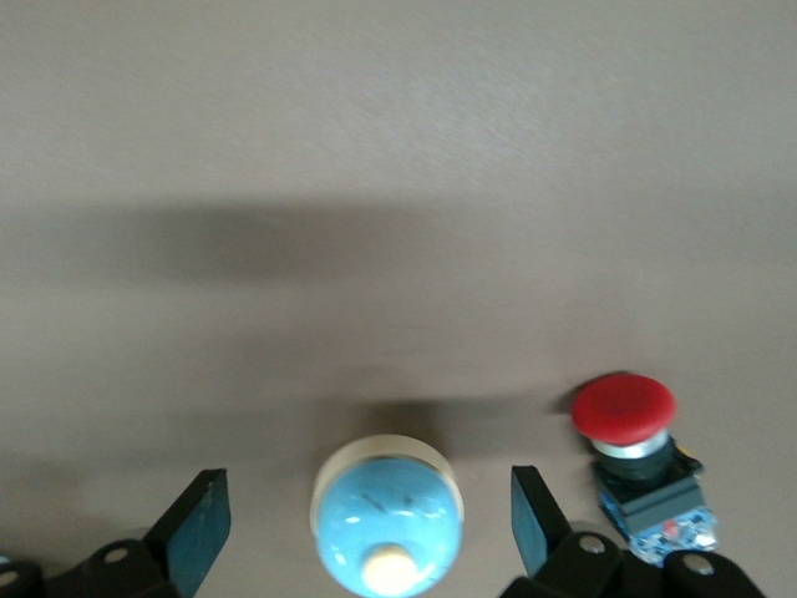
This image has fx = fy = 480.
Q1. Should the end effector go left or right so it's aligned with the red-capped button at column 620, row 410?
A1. I'm going with right.

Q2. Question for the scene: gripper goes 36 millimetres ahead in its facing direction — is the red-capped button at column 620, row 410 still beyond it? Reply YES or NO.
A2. NO

